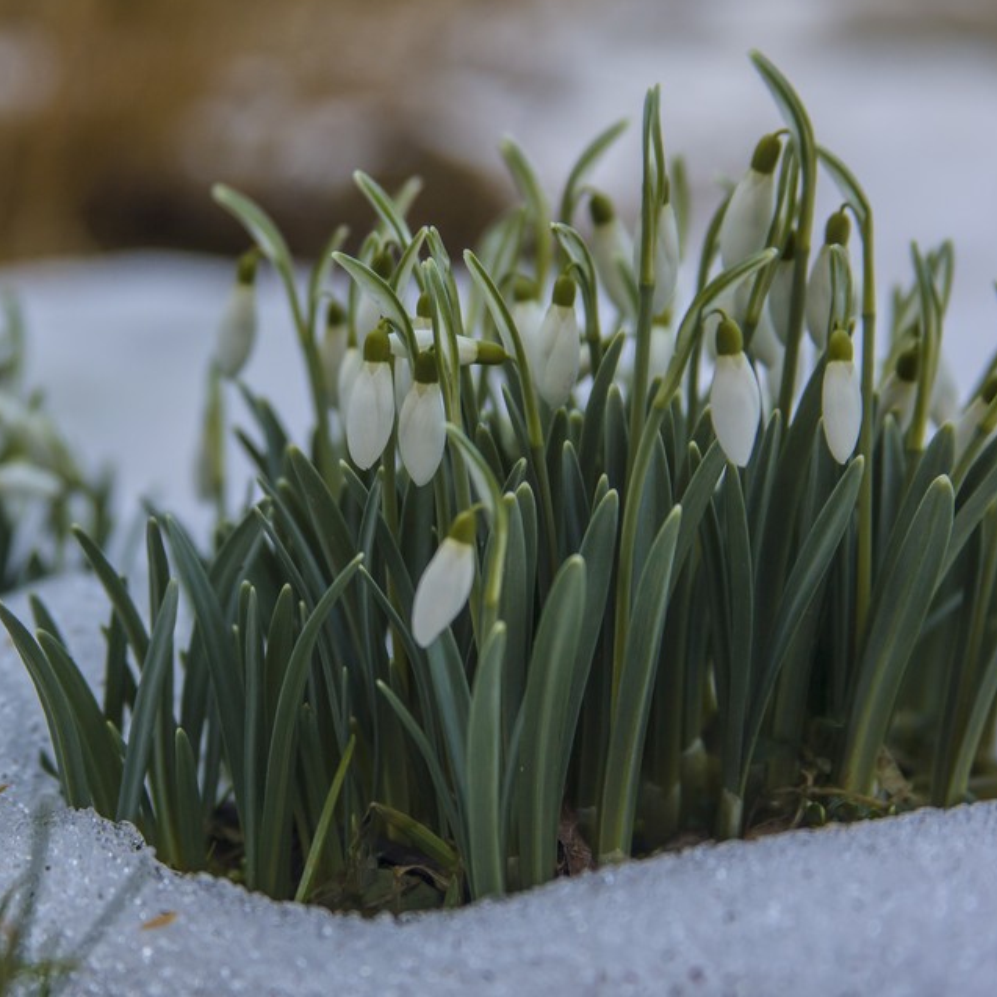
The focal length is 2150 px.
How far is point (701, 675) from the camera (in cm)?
34.6
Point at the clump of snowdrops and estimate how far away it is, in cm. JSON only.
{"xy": [601, 545], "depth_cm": 31.7}
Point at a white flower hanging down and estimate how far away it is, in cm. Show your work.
Position in the image: (747, 218)
Edge pixels: (725, 310), (772, 132)
Size in the image = √((772 - 725)² + (310 - 132)²) = 184 px
True size ≈ 2.8 cm
Depth = focal length · true size / size in the image = 2150 · 2.8 / 184 = 32.7 cm
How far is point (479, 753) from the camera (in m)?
0.30
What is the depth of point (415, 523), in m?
0.34
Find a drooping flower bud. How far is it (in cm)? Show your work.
Position in the image: (734, 395)
Edge pixels: (727, 315), (739, 467)
Size in the image = √((739 - 727)² + (467 - 315)²) = 152 px
True size ≈ 2.1 cm
Depth = focal length · true size / size in the image = 2150 · 2.1 / 152 = 29.7 cm
